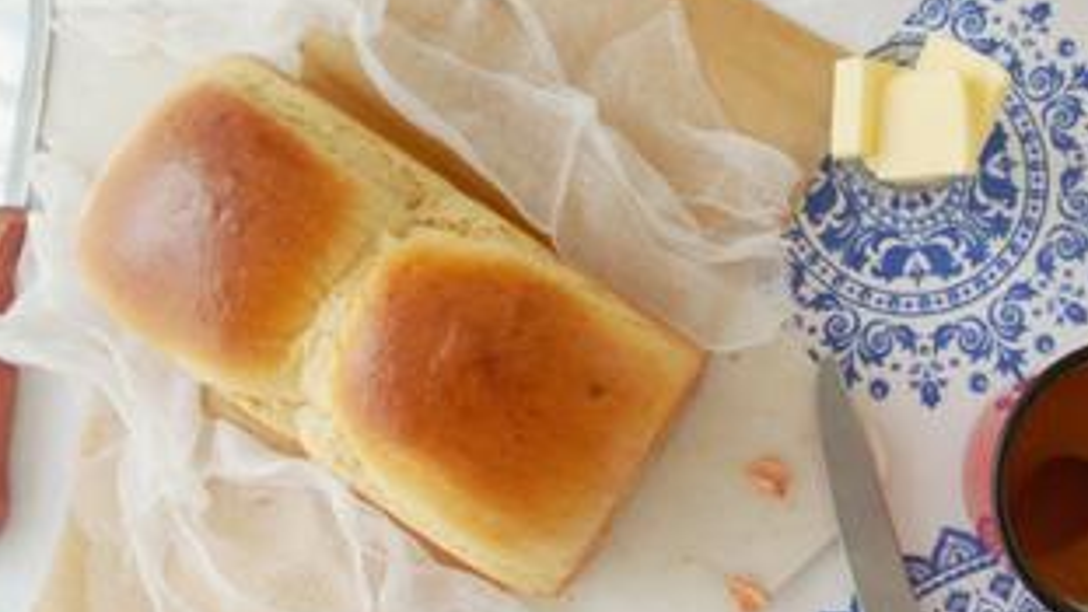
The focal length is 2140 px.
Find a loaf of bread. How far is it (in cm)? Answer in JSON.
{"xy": [383, 319], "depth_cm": 61.0}
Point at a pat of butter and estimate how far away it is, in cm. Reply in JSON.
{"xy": [974, 78], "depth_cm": 64.2}
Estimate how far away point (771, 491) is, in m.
0.671
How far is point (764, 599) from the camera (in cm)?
66.8
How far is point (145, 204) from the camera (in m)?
0.620
